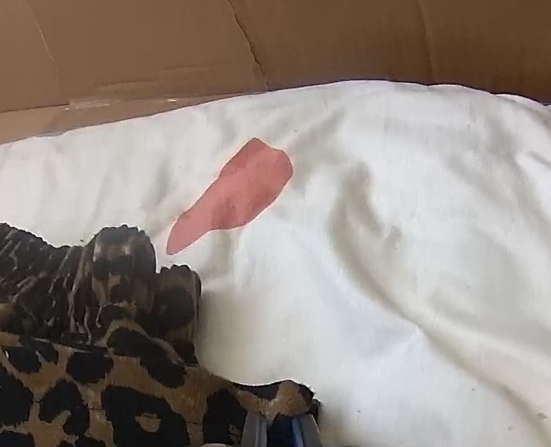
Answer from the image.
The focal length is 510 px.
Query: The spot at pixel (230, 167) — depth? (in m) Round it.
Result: 0.31 metres
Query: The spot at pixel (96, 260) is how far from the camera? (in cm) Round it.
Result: 21 centimetres
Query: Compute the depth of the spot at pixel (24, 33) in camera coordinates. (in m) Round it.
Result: 0.45 metres
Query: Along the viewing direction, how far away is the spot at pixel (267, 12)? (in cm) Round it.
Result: 34 centimetres
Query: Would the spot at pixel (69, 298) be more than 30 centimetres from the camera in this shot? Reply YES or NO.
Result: NO
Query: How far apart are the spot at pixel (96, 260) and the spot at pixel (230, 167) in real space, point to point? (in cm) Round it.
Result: 12 centimetres
